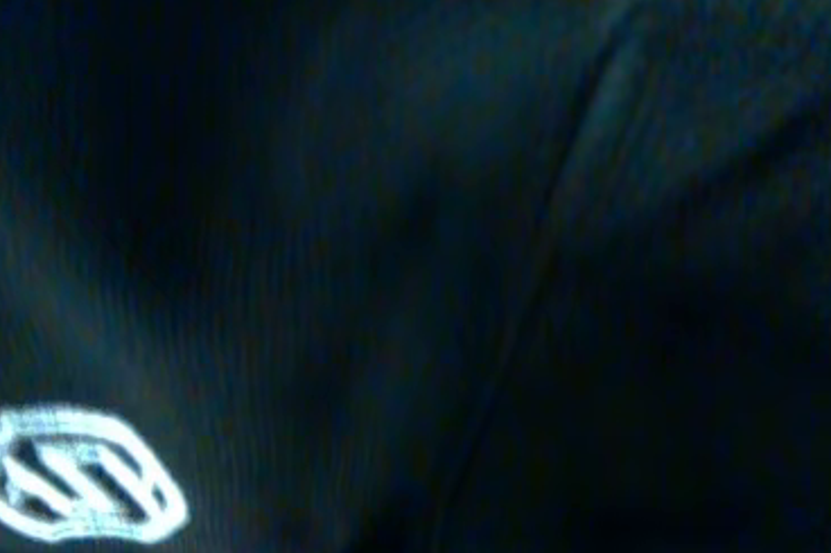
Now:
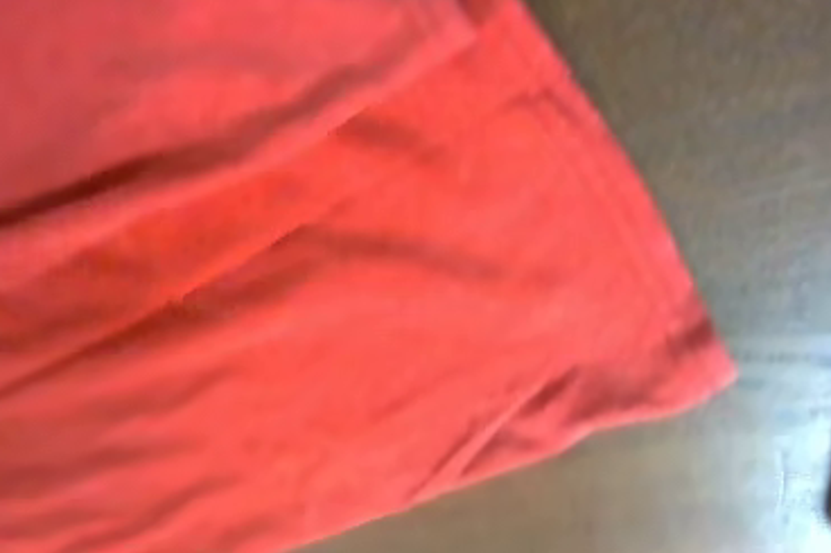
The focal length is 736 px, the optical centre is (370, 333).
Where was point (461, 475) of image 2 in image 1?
out of view
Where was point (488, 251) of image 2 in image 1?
out of view
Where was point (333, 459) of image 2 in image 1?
out of view
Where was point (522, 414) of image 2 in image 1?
out of view
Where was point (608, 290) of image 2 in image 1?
out of view
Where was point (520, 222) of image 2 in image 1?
out of view
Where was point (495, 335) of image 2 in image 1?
out of view
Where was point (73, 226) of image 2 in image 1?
out of view
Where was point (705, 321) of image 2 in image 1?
out of view
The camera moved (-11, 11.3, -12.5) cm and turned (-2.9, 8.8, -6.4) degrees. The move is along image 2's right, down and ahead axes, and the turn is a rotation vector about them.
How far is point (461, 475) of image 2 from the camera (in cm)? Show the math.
Same point in image 1: out of view, so can't triangulate
Estimated depth ~ 29.2 cm
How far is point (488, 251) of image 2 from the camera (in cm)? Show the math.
Same point in image 1: out of view, so can't triangulate
Estimated depth ~ 25.8 cm
